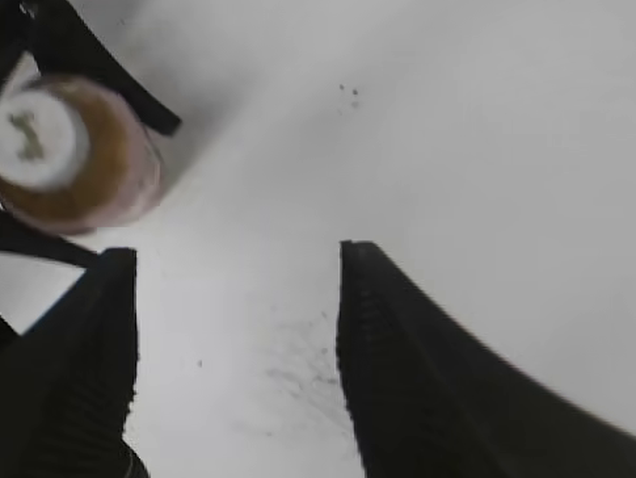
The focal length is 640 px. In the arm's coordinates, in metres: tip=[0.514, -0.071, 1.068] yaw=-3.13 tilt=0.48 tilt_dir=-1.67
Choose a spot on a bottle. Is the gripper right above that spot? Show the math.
Bottle: at (106, 171)
Going straight down, the gripper lands at: (207, 222)
Gap right in the picture ≈ -0.042 m
Gap up in the picture ≈ 0.027 m
Picture right, in the arm's axes = (cos(yaw), sin(yaw)) = (cos(-3.13), sin(-3.13)) = (-1.000, -0.012)
Picture up, in the arm's axes = (-sin(yaw), cos(yaw)) = (0.012, -1.000)
Move = gap right * picture right + gap up * picture up = -0.042 * (-1.000, -0.012) + 0.027 * (0.012, -1.000) = (0.042, -0.026) m
New position = tip + move = (0.514, -0.071) + (0.042, -0.026) = (0.556, -0.097) m
Length of the move = sqrt(0.042^2 + (-0.026)^2) = 0.049 m
Lined up (within 0.02 m)? 0.049 >= 0.02, so no
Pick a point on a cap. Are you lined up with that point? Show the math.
Cap: at (33, 133)
Going straight down, the gripper lands at: (207, 222)
Gap right in the picture ≈ -0.064 m
Gap up in the picture ≈ 0.041 m
Picture right, in the arm's axes = (cos(yaw), sin(yaw)) = (cos(-3.13), sin(-3.13)) = (-1.000, -0.012)
Picture up, in the arm's axes = (-sin(yaw), cos(yaw)) = (0.012, -1.000)
Move = gap right * picture right + gap up * picture up = -0.064 * (-1.000, -0.012) + 0.041 * (0.012, -1.000) = (0.064, -0.040) m
New position = tip + move = (0.514, -0.071) + (0.064, -0.040) = (0.578, -0.111) m
Length of the move = sqrt(0.064^2 + (-0.040)^2) = 0.075 m
Lined up (within 0.02 m)? 0.075 >= 0.02, so no
